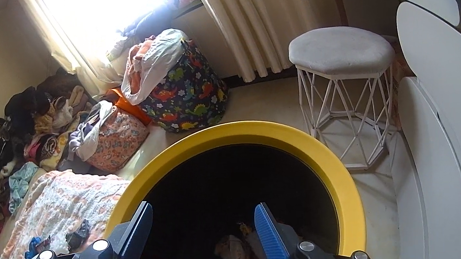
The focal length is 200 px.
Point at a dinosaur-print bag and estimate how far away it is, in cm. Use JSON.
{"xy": [189, 99], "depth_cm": 107.0}
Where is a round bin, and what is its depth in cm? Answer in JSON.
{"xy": [207, 183], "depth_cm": 27.8}
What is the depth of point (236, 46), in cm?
95.9
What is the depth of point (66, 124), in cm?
147.8
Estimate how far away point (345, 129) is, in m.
0.71
